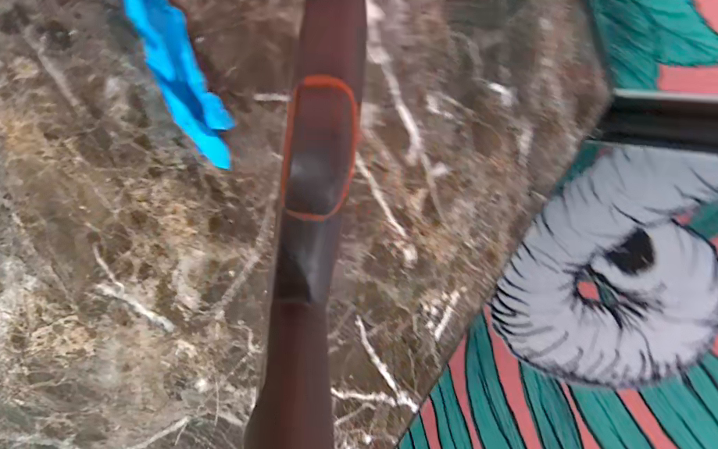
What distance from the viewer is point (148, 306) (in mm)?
252

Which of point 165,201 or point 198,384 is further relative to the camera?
point 198,384

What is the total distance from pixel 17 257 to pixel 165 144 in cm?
8.2

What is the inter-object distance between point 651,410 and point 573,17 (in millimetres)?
276

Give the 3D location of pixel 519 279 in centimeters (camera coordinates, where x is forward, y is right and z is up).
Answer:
(53.0, 14.8, -5.2)

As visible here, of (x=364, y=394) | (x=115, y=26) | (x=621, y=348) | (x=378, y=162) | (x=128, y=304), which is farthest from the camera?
(x=621, y=348)

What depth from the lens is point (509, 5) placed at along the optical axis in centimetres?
38.4

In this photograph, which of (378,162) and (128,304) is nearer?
(128,304)

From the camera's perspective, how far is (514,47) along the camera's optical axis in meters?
0.40

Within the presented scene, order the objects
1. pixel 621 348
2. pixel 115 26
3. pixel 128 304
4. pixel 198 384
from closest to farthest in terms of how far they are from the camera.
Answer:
pixel 115 26 < pixel 128 304 < pixel 198 384 < pixel 621 348

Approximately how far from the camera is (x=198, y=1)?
24.2 cm

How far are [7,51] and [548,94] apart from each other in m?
0.37

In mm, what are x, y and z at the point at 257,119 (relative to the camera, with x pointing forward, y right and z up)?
(274, -54, 49)

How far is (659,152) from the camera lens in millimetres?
533

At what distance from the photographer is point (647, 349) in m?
0.44

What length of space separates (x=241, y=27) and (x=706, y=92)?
1.354 feet

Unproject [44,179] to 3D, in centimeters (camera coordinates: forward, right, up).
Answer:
(21.0, -13.5, 1.8)

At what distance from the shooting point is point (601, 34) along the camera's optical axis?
0.48m

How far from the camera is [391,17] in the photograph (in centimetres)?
32.0

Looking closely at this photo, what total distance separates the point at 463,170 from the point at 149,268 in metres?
0.23

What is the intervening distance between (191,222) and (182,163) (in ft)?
0.09

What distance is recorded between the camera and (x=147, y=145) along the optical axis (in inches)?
9.37

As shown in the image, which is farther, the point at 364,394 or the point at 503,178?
the point at 503,178
